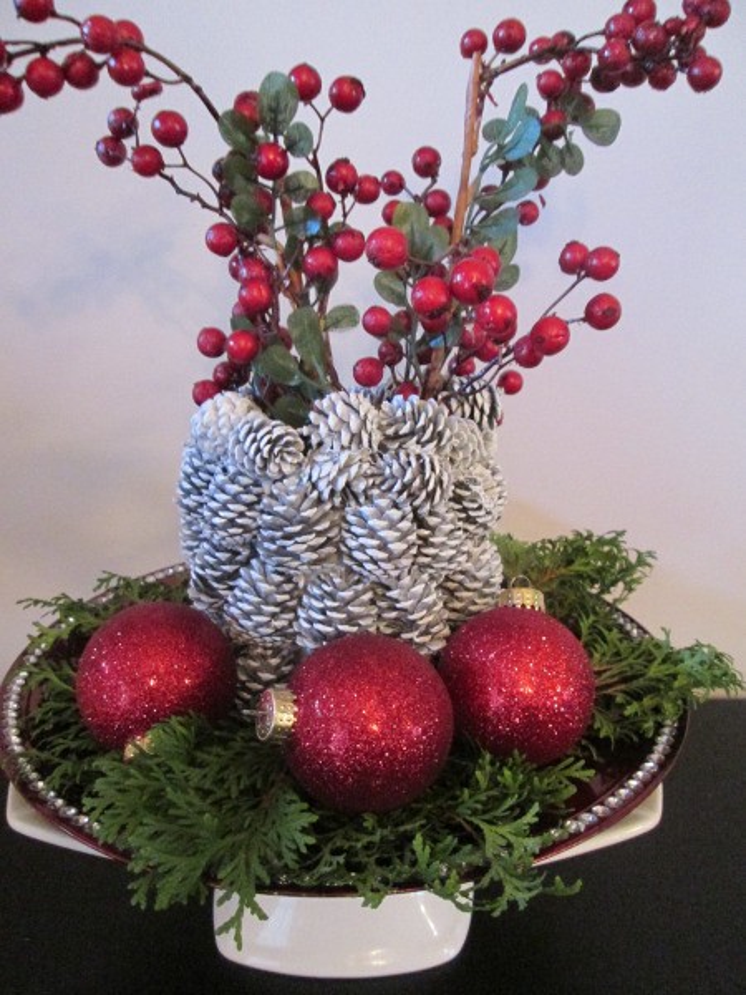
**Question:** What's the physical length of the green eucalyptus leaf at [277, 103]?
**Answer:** about 1.0 inches

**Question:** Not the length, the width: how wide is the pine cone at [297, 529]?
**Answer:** about 1.6 inches

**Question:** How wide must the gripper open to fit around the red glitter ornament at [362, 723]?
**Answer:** about 3.0 inches

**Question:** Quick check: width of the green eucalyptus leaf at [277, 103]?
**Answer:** about 0.7 inches

